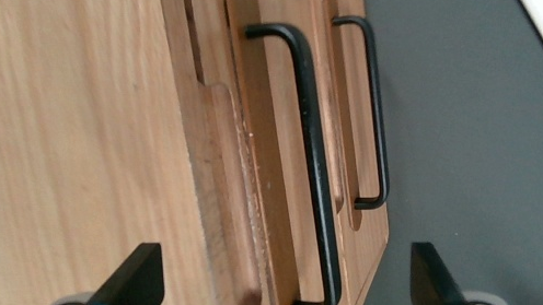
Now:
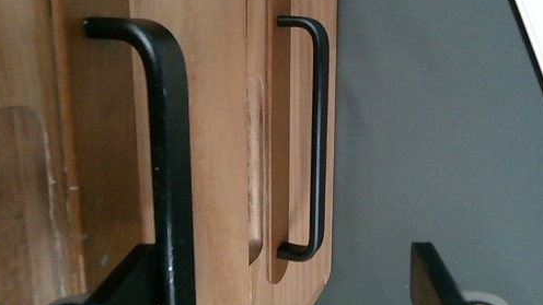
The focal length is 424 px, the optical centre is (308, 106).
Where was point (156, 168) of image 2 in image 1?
[304, 113]
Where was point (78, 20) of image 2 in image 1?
[242, 28]
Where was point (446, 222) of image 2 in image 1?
[482, 172]
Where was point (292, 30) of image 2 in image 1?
[342, 27]
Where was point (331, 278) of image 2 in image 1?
[390, 238]
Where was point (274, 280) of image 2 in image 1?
[354, 227]
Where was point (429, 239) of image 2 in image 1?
[470, 190]
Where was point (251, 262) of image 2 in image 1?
[338, 212]
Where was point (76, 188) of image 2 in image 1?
[252, 135]
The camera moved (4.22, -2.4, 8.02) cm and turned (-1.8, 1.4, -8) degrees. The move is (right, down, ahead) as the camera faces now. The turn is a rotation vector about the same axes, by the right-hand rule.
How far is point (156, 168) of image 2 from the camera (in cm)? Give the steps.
Match in image 1: (304, 113)
Lens distortion: small
Corrected for the turn = (304, 113) rotated by (1.8, -1.4, 8) degrees = (294, 98)
Disparity in x = 294 - 156 = 138 px
Pixels from centre = 294 - 308 = -14 px
Depth = (focal length · move right - pixels from centre · move ahead) / disparity = (424 · 4.22 - (-14) · 8.02) / 138 = (1789.28 - (-112.28)) / 138 = 1901.56 / 138 = 13.8 cm
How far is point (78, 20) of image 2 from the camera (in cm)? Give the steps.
Match in image 1: (242, 28)
Lens distortion: small
Corrected for the turn = (242, 28) rotated by (1.8, -1.4, 8) degrees = (243, 5)
Disparity in x = 243 - 78 = 165 px
Pixels from centre = 243 - 308 = -65 px
Depth = (focal length · move right - pixels from centre · move ahead) / disparity = (424 · 4.22 - (-65) · 8.02) / 165 = (1789.28 - (-521.3)) / 165 = 2310.58 / 165 = 14.0 cm
